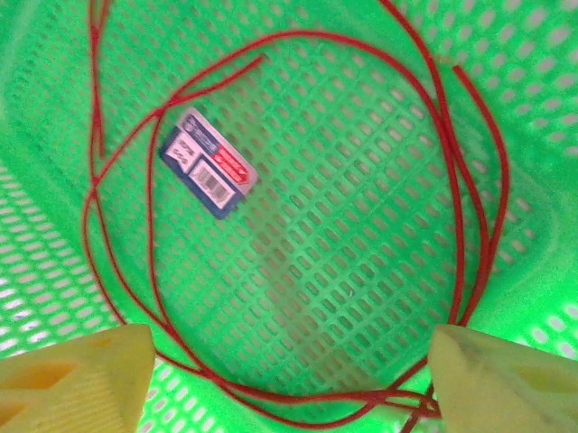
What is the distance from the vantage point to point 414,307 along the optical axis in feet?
0.532

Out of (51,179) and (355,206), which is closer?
(355,206)

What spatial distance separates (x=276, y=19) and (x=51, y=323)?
188 millimetres

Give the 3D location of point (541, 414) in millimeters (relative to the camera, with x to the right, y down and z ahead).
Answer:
(40, 31, 55)

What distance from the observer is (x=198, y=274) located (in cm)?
19.9

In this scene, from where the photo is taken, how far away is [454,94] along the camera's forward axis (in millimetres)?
140

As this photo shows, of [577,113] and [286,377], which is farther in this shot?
[286,377]

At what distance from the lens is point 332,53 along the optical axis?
158 millimetres

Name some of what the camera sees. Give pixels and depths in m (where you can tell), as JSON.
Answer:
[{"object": "basket floor", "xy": [343, 180], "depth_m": 0.165}, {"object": "small blue-and-white label", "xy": [208, 162], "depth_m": 0.186}, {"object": "red cable", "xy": [461, 225]}]

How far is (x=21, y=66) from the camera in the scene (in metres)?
0.222

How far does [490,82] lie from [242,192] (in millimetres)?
116

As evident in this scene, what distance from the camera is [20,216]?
209 millimetres

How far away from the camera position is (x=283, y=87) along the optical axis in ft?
0.549

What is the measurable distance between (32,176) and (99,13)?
109 mm

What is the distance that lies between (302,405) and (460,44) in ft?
0.596

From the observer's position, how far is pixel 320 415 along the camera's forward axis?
18.5 centimetres

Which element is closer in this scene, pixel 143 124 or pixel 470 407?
pixel 470 407

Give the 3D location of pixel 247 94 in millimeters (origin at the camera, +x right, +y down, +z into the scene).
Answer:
(-20, -60, 174)
